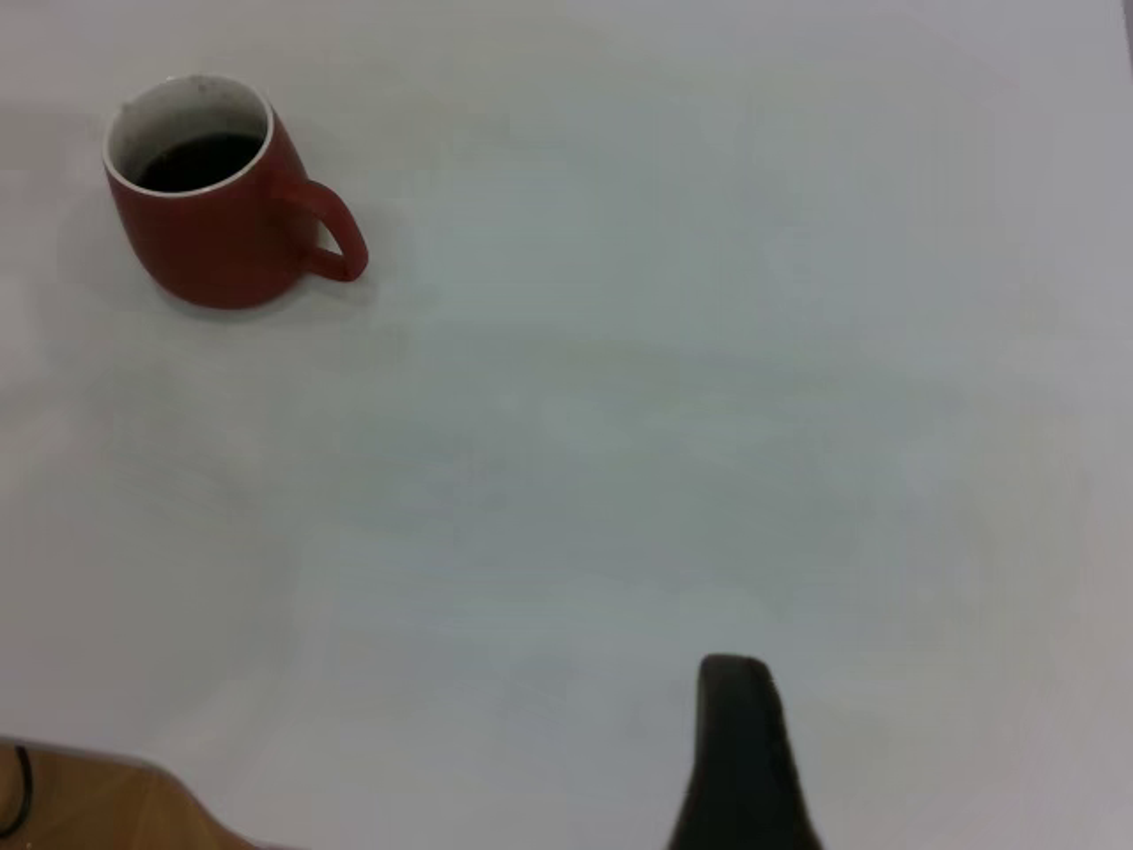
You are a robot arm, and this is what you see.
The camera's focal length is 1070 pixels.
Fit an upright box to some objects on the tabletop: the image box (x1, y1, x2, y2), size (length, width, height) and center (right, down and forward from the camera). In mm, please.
- red mug: [103, 74, 368, 310]; [108, 96, 83]; [-166, -118, 550] mm

